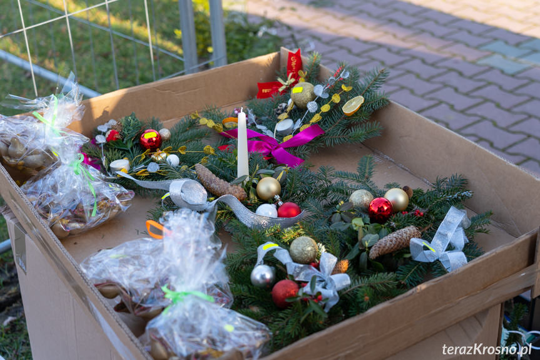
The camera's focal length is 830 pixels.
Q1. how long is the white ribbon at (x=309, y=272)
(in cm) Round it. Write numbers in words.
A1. seventeen centimetres

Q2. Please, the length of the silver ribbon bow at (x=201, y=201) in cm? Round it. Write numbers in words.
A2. thirty-eight centimetres

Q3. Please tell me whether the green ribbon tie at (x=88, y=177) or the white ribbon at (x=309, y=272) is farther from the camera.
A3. the green ribbon tie

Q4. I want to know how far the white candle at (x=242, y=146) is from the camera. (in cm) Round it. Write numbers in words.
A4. one hundred seventy-eight centimetres

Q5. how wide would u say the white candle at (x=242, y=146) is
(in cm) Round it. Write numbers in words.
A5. two centimetres

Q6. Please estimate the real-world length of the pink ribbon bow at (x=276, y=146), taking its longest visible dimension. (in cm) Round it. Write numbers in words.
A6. twenty-four centimetres

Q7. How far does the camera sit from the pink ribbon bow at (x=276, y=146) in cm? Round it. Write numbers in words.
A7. two hundred centimetres

